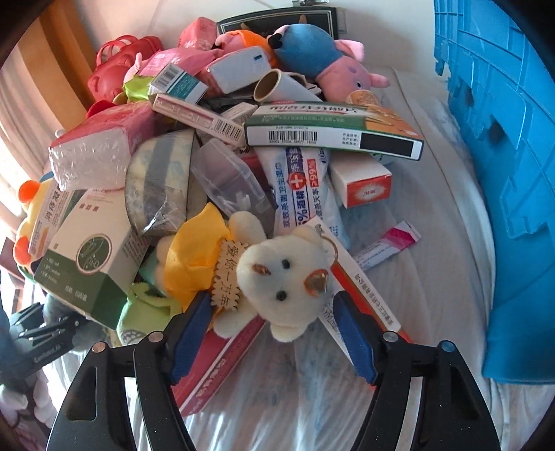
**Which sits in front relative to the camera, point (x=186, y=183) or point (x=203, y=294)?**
Point (x=203, y=294) is closer.

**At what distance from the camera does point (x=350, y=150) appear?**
The depth is 14.3 centimetres.

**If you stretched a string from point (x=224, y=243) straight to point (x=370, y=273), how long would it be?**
Around 12.1 centimetres.

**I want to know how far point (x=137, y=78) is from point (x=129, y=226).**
About 28.5 centimetres apart.

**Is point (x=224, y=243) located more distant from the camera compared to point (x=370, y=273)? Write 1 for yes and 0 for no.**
0

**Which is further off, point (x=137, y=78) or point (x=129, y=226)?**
Point (x=137, y=78) sits farther back.

